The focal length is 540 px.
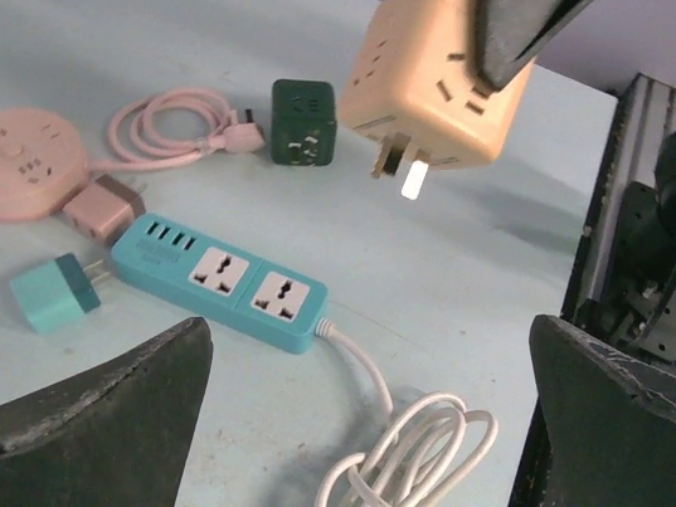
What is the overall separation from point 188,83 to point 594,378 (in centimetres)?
54.0

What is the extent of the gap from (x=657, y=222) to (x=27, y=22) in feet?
2.131

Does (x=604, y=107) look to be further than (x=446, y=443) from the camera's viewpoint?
Yes

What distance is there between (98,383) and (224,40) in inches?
22.76

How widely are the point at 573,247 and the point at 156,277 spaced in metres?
0.366

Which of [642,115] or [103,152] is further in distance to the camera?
[642,115]

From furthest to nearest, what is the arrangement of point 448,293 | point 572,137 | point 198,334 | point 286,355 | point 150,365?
point 572,137 > point 448,293 > point 286,355 > point 198,334 > point 150,365

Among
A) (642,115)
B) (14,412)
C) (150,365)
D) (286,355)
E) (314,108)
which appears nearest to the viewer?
(14,412)

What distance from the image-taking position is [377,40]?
8.35 inches

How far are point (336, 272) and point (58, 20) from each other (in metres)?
0.418

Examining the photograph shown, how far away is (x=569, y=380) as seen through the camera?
115mm

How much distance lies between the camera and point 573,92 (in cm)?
63.3

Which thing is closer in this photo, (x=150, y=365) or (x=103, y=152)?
(x=150, y=365)

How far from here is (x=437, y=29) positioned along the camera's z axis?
0.190 metres

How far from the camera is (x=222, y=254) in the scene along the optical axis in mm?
413

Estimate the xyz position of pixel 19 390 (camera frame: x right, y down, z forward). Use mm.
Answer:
(-210, 91, 372)

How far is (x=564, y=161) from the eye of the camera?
562 millimetres

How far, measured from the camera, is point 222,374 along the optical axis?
0.392m

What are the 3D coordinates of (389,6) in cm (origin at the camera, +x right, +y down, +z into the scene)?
(2.1, -9.7, 21.3)

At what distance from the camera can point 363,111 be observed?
0.206 meters

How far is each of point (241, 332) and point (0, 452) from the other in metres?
0.347

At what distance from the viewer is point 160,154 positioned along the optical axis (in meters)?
0.493

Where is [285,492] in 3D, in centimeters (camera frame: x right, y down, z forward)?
(-3.4, 15.5, 35.1)
